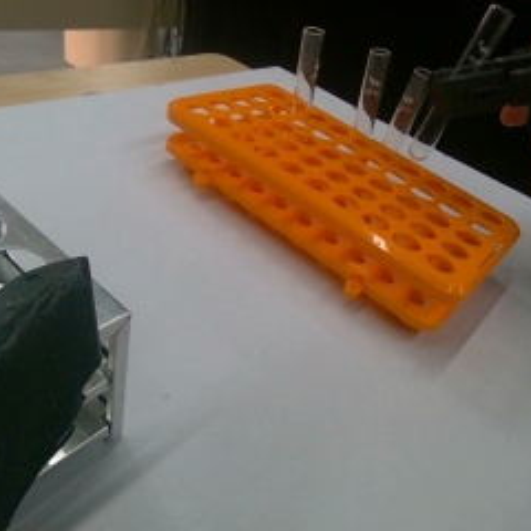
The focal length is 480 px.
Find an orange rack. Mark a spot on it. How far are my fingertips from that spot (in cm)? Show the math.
Where the fingertips would meet: at (323, 274), depth: about 11.2 cm
Orange rack: at (412, 240), depth: about 28.6 cm
Forward = object depth - fingertip depth = 28.6 - 11.2 = 17.4 cm
Right of the fingertips: about 6.9 cm
Down from the fingertips: about -1.7 cm
Straight-line distance = sqrt(forward^2 + right^2 + down^2) = sqrt(17.4^2 + 6.9^2 + (-1.7)^2) = 18.8 cm
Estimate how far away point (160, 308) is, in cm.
26.0
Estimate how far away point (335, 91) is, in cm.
127.9
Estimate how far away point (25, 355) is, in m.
0.07
